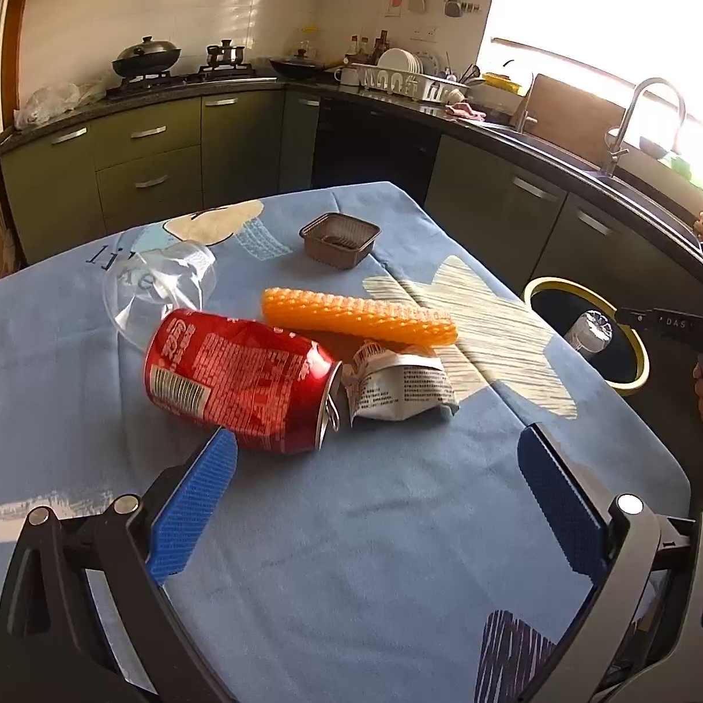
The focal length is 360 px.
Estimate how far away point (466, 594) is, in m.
0.155
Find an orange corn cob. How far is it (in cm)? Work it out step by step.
Pixel: (290, 308)
Edge pixels: (261, 304), (456, 330)
Size in the image = sqrt((456 - 261)^2 + (330 - 304)^2) = 197 px
Actual size: about 13.6 cm
Depth = focal length * actual size / size in the image = 360 * 13.6 / 197 = 24.9 cm
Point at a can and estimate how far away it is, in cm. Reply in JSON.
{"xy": [252, 379], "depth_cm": 17.9}
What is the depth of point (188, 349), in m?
0.177
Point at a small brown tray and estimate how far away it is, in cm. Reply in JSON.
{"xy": [339, 240], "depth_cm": 36.8}
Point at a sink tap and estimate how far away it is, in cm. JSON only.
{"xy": [614, 149], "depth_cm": 83.1}
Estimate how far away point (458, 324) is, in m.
0.321
